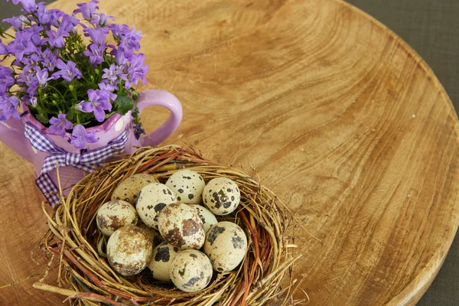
Q: How far are the speckled egg located at (129, 250) and the pitcher handle located at (169, 122) from each other? Reply in plain English.
A: The straight-line distance between the speckled egg located at (129, 250) and the pitcher handle located at (169, 122) is 13.8 centimeters.
Q: Can you tell how far the checkered ribbon located at (67, 158) is from the camera? Reply in plain English.
A: The image puts the checkered ribbon located at (67, 158) at a depth of 57.6 centimeters.
Q: From the camera, how far is the speckled egg located at (129, 250)? Reply in plain English.
A: In camera coordinates, the speckled egg located at (129, 250) has a depth of 51.1 centimeters.
Q: How far does the camera sit from the purple flower located at (135, 71)? Reply in plain English.
A: From where the picture was taken, the purple flower located at (135, 71) is about 54.7 centimeters away.
Q: What's the camera's distance to the pink jug rim located at (94, 128)? Reply in plain English.
A: The distance between the lens and the pink jug rim located at (94, 128) is 55.8 centimeters.
Q: What depth would a depth sensor at the camera report for the pitcher handle located at (169, 122)? Reply in plain English.
A: The pitcher handle located at (169, 122) appears at a camera distance of 61.9 centimeters.
Q: At what distance from the camera does the spot at pixel (236, 151) appear? Reply in plain English.
A: Seen from the camera, the spot at pixel (236, 151) lies at a depth of 65.5 centimeters.
Q: Need depth of the spot at pixel (240, 114) from the camera. Reply in plain English.
A: The spot at pixel (240, 114) is at a depth of 68.1 centimeters.
